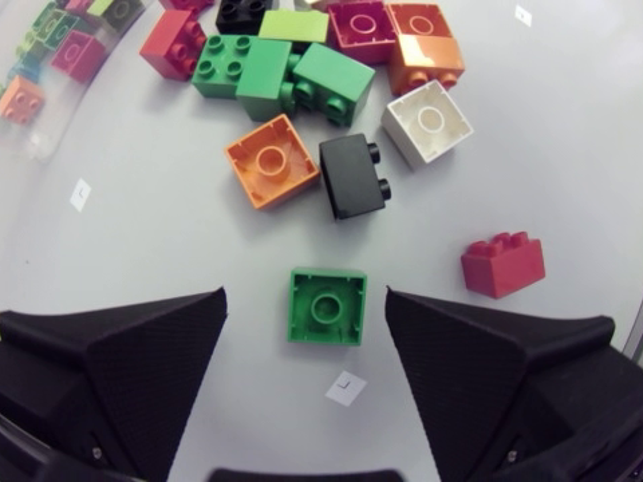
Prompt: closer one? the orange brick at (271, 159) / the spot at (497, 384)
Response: spot at (497, 384)

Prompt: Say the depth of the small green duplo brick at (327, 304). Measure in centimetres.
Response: 13.7

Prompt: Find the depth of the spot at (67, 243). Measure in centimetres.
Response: 15.0

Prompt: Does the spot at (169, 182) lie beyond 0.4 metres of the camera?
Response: nope

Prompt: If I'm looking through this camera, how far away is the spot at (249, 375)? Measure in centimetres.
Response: 14.9

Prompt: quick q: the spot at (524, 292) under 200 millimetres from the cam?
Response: yep

